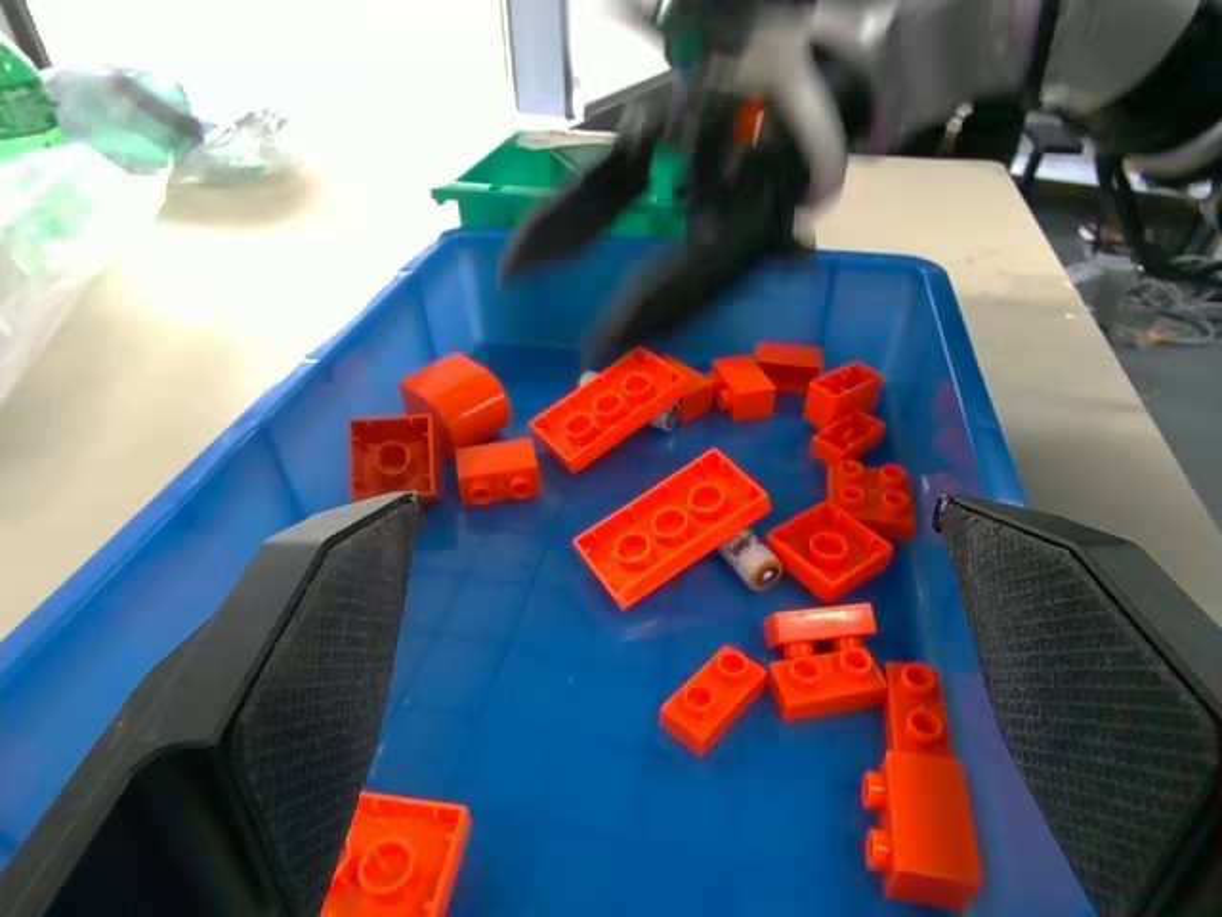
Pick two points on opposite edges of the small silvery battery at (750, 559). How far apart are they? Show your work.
True span ≈ 2.0 cm
Edge pixels: (732, 539), (772, 584)
Span in the image = √((772 − 732)² + (584 − 539)²) = 60 px
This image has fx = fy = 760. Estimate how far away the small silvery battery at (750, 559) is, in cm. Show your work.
Distance = focal length × true span / span in the image = 760 × 2.0 / 60 = 25.3 cm
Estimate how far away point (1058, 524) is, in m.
0.081
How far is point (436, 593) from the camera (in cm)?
25.7
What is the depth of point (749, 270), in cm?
23.3
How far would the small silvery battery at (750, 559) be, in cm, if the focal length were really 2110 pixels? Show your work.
Distance = focal length × true span / span in the image = 2110 × 2.0 / 60 = 70.3 cm
